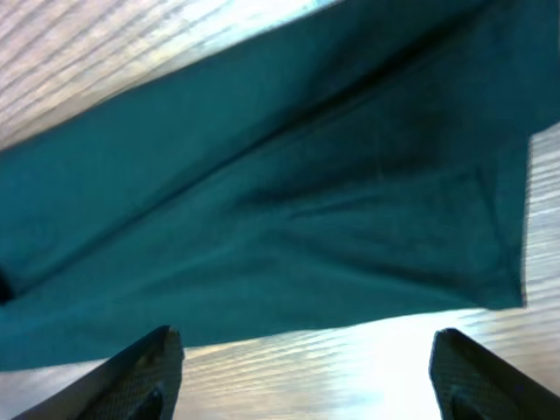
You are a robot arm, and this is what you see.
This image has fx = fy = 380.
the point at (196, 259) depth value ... 26cm
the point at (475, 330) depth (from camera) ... 25cm
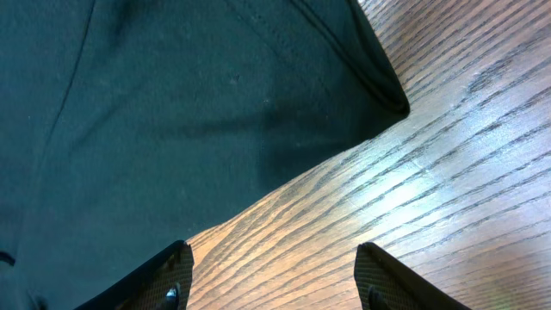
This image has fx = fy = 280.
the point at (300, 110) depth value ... 13cm
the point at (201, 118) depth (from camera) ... 14cm
